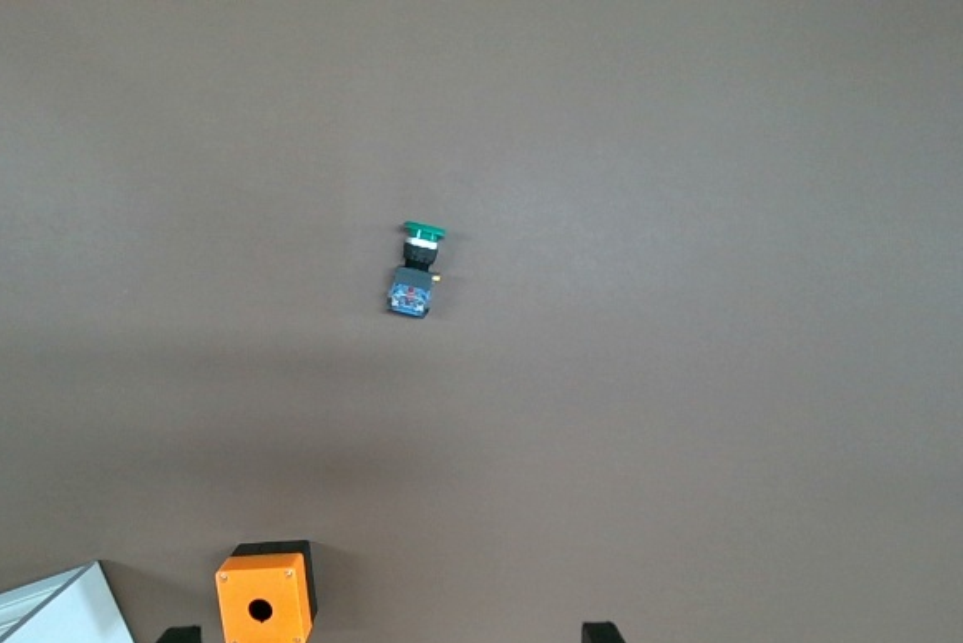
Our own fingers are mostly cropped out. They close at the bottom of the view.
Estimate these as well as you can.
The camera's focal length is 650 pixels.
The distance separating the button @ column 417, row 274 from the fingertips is 420 millimeters.
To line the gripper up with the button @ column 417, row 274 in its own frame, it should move 1 millimeter to the left and 122 millimeters up.
